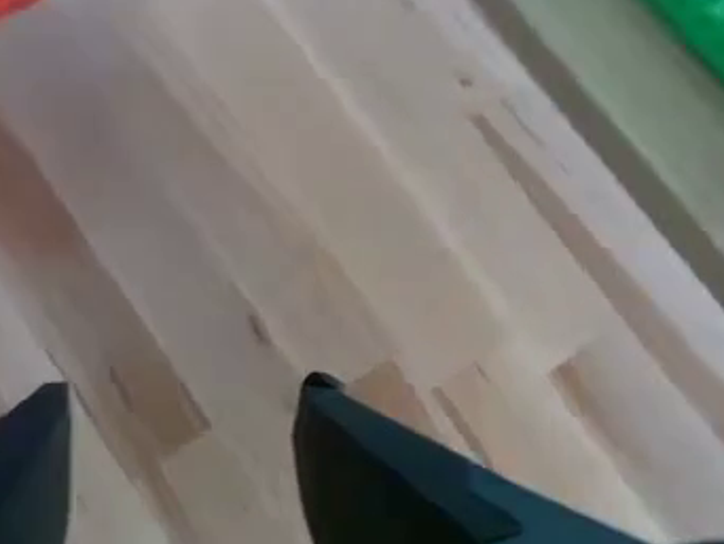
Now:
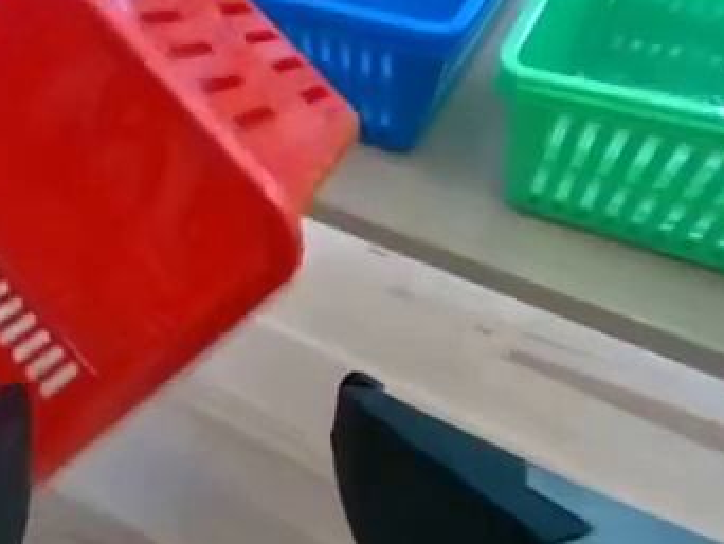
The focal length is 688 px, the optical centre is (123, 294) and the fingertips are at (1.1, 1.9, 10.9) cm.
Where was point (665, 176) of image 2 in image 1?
out of view
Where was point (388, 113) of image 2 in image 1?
out of view
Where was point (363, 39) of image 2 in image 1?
out of view
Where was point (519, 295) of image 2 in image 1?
[521, 53]
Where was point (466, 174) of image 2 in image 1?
out of view
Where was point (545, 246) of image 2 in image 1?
out of view
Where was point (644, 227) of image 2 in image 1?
[694, 1]
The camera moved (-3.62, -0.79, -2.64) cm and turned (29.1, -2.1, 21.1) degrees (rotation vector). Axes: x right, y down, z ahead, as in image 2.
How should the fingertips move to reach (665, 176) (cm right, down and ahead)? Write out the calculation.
Match in image 1: out of view, so can't triangulate
Depth: about 18.4 cm
Right of the camera: about 14.7 cm
Down from the camera: about -3.2 cm
From the fingertips = (right, down, depth) - fingertips = (14.7, -3.2, 18.4) - (1.1, 1.9, 10.9) = (13.6, -5.1, 7.5) cm
Between the fingers? no
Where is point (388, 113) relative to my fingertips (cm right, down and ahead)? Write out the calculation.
Match in image 1: out of view, so can't triangulate
Depth: about 25.1 cm
Right of the camera = (x - centre x) * depth / focal length = (388 - 123) * 25.1 / 688 = 9.7 cm
Down from the camera = (y - centre y) * depth / focal length = (113 - 294) * 25.1 / 688 = -6.6 cm
From the fingertips = (right, down, depth) - fingertips = (9.7, -6.6, 25.1) - (1.1, 1.9, 10.9) = (8.6, -8.5, 14.2) cm
Between the fingers? no
